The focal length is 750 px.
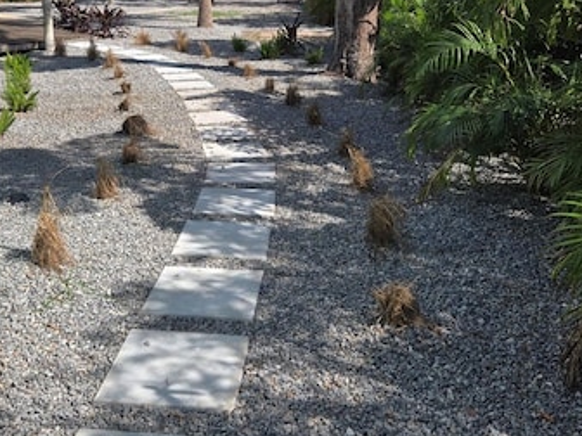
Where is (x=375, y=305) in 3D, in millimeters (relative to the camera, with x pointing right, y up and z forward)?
(448, -467, 4159)

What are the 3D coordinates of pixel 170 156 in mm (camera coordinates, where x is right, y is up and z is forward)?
(-1166, 594, 7138)

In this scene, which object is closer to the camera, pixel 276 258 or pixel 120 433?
pixel 120 433

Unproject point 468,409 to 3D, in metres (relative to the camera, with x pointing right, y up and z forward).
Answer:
(0.72, -0.78, 3.24)

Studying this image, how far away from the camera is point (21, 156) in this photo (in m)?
7.06

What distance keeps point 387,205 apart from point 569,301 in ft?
4.57

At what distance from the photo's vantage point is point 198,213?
5.64 meters

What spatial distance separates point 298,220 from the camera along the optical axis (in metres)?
5.54

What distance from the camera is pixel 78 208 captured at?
222 inches

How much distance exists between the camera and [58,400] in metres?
3.24

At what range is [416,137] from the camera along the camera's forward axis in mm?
6072

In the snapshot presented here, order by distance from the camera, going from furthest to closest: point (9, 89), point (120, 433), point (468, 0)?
1. point (9, 89)
2. point (468, 0)
3. point (120, 433)

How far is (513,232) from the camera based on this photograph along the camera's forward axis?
5184 mm

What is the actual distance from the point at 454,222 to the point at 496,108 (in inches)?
33.8

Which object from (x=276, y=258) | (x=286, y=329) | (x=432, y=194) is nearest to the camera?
(x=286, y=329)

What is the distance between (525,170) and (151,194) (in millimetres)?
2893

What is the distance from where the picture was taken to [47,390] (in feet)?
10.9

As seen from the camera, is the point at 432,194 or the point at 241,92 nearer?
the point at 432,194

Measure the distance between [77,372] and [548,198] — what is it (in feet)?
12.3

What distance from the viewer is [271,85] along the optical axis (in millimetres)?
10211

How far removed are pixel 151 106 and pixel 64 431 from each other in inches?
267

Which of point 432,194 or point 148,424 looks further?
point 432,194

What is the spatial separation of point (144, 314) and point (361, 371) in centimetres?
124
